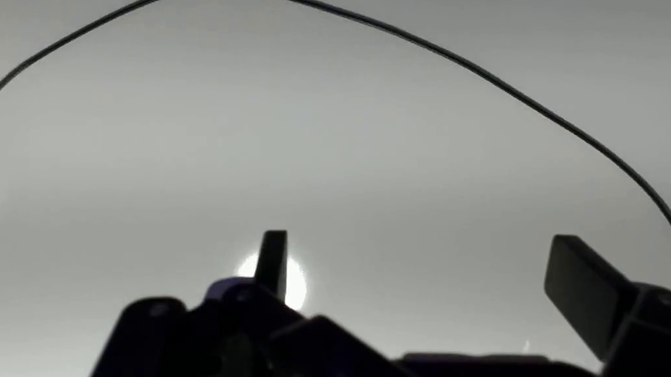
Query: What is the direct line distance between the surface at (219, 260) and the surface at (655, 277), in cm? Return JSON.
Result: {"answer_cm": 43.3}
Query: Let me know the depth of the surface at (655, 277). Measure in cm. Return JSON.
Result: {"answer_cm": 46.6}
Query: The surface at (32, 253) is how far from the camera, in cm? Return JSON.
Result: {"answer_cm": 51.7}
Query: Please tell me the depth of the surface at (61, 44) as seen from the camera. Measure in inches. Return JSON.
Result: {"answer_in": 16.9}
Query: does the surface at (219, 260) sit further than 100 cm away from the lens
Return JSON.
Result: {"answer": false}
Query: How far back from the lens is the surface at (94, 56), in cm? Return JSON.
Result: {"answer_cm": 43.2}
